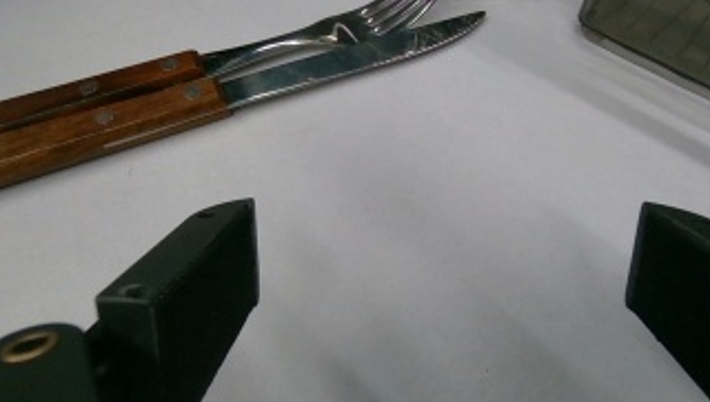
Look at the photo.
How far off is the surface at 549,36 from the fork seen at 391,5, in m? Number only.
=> 0.064
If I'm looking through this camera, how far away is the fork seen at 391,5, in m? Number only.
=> 0.192
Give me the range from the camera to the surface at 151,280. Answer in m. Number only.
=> 0.066
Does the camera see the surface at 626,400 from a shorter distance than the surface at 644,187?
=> Yes
